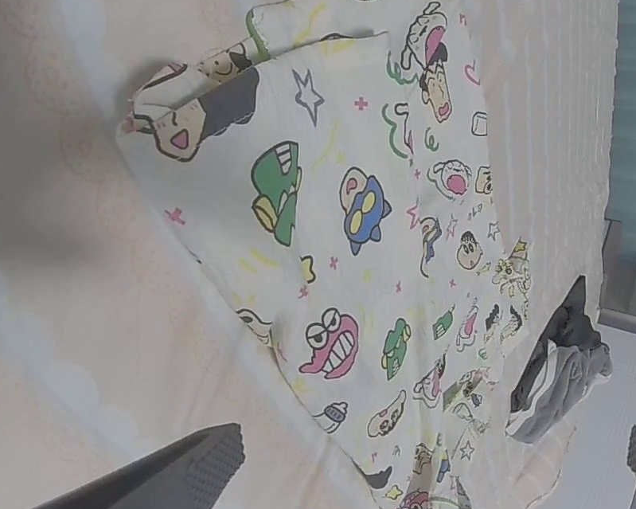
Point (403, 257) and point (464, 192) differ in depth, and the closer of them is point (403, 257).
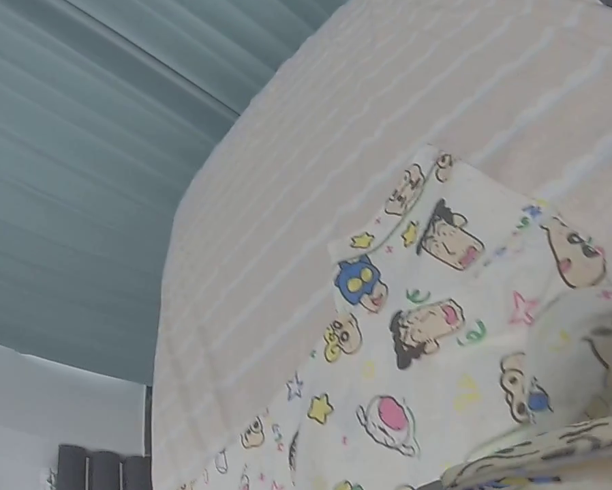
Point (270, 69) and point (475, 87) differ in depth, and the closer of them is point (475, 87).
